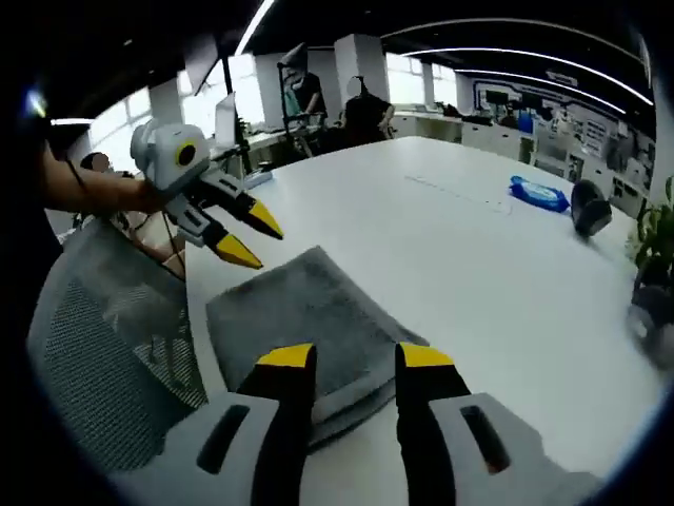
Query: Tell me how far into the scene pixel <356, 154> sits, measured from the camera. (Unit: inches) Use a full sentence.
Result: Pixel <356, 154> has a depth from the camera of 33.0 inches.
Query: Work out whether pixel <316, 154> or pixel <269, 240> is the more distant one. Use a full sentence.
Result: Looking at pixel <316, 154> and pixel <269, 240>, the one further back is pixel <316, 154>.
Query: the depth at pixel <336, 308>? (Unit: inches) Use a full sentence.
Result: The estimated depth of pixel <336, 308> from the camera is 9.1 inches.
